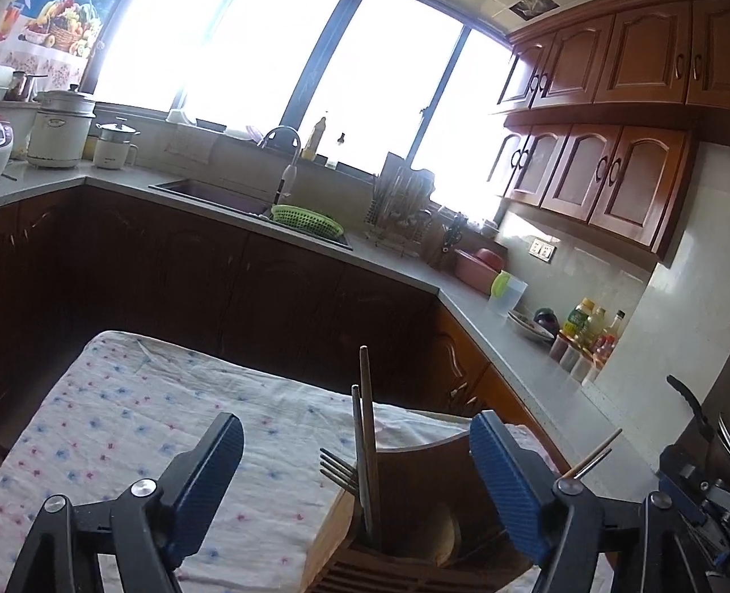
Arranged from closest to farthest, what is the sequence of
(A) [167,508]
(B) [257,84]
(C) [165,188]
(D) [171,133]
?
(A) [167,508] < (C) [165,188] < (D) [171,133] < (B) [257,84]

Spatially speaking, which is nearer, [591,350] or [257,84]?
[591,350]

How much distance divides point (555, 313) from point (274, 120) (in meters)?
1.646

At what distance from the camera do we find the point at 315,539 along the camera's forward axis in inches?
9.85

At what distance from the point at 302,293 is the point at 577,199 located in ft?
3.453

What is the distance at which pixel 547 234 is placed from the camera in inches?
61.47

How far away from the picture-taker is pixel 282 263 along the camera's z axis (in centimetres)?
116.3

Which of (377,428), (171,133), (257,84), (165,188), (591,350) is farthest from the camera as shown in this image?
(257,84)

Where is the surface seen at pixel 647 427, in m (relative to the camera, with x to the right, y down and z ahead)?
(0.716, 0.309, 0.615)

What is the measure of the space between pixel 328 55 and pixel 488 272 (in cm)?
138.3

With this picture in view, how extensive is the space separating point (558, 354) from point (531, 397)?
17.87 inches

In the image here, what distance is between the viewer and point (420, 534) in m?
0.204

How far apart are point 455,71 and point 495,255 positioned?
1.090 m

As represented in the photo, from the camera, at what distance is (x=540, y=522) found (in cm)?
6.1

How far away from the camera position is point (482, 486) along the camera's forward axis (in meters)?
0.217

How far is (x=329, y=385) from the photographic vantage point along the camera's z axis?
1374mm

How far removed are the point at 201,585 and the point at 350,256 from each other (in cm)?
107.8

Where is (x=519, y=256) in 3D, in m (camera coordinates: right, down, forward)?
(0.827, -0.226, 1.736)

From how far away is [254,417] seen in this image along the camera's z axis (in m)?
0.388

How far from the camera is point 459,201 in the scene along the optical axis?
189.8 centimetres

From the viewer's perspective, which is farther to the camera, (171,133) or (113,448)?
(171,133)

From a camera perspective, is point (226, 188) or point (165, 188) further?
point (226, 188)

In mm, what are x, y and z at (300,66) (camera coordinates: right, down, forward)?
(-326, -1226, 1533)
